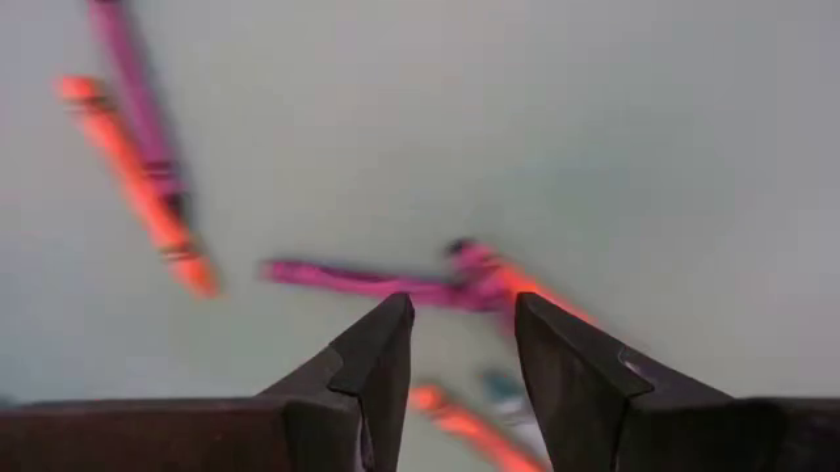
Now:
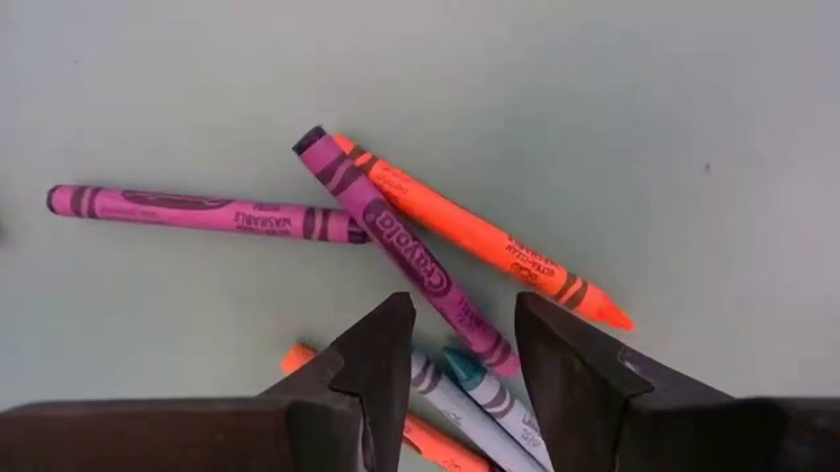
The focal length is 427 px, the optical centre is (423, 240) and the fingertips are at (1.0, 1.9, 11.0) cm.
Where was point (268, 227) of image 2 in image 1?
[420, 297]
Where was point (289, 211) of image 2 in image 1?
[436, 287]
